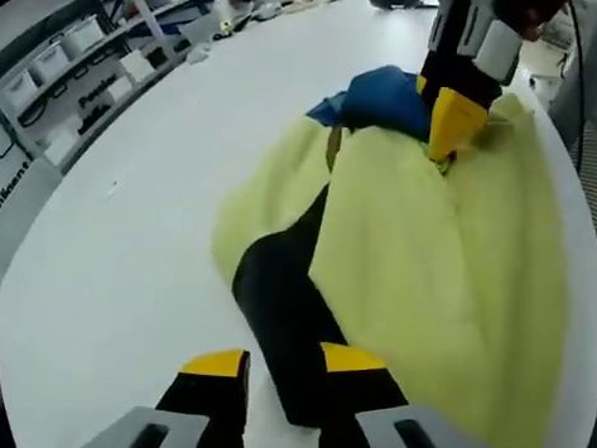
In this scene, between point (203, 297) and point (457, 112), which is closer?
point (457, 112)

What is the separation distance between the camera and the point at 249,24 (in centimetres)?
111.1

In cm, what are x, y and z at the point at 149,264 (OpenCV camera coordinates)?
(-13.6, 3.7, 21.7)

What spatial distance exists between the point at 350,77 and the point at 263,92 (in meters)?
0.134

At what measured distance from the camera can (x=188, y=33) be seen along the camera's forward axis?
69.53 inches

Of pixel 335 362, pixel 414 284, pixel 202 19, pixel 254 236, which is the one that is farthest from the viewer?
pixel 202 19

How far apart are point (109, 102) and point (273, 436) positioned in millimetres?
2584

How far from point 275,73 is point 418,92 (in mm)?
314

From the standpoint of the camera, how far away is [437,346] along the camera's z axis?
0.099m

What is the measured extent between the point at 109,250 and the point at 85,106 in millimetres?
2655

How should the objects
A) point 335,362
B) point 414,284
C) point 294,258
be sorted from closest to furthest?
point 335,362 < point 414,284 < point 294,258

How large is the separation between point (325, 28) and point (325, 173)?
22.99 inches

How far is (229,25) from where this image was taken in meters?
1.052

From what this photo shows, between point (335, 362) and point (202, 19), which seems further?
point (202, 19)

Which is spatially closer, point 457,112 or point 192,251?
point 457,112

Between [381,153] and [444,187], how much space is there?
0.152 ft

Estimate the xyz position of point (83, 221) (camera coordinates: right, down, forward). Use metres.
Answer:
(-0.357, -0.006, 0.342)

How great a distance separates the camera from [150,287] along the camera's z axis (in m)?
0.200

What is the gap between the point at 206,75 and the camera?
0.608 meters

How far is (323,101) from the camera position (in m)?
0.254

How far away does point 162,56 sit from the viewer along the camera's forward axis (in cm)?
202.9

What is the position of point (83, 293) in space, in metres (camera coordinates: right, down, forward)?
(-0.247, 0.081, 0.229)

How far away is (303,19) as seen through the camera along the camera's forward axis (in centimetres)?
75.4
